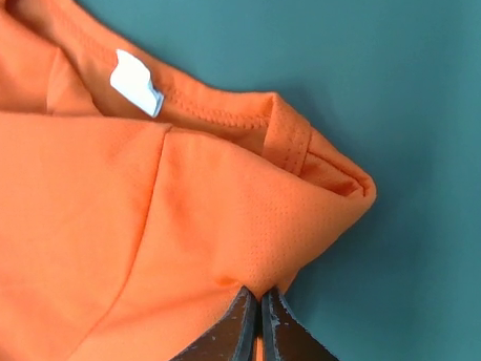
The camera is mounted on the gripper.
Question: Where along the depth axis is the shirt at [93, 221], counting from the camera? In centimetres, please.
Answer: In camera coordinates, the shirt at [93, 221] has a depth of 17.7 centimetres.

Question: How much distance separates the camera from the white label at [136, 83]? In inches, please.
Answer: The white label at [136, 83] has a depth from the camera of 6.6 inches.

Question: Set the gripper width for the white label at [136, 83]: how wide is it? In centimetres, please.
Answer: The span of the white label at [136, 83] from edge to edge is 1.5 centimetres.

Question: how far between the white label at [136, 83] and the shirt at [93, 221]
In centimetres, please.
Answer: The segment joining the white label at [136, 83] and the shirt at [93, 221] has a length of 6.1 centimetres.

